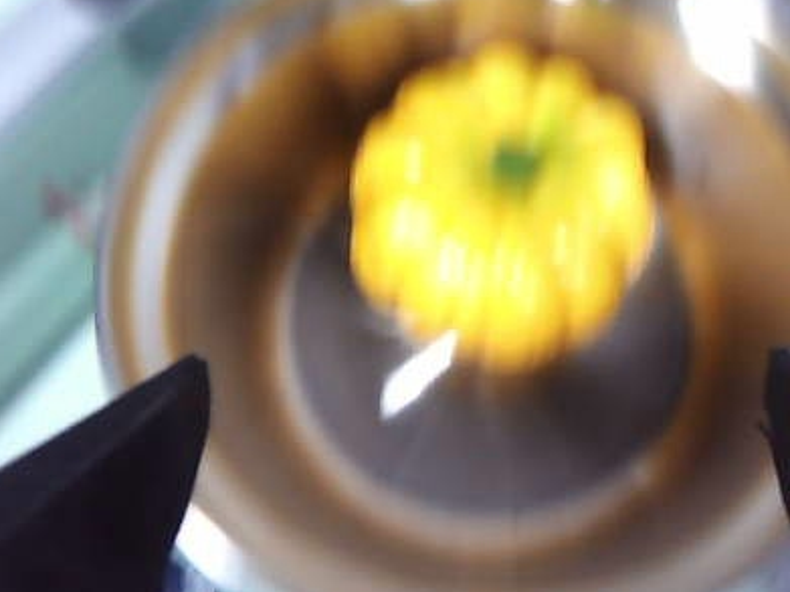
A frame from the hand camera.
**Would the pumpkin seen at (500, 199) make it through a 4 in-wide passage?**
yep

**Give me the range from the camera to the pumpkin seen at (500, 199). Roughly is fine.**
Approximately 22 cm.

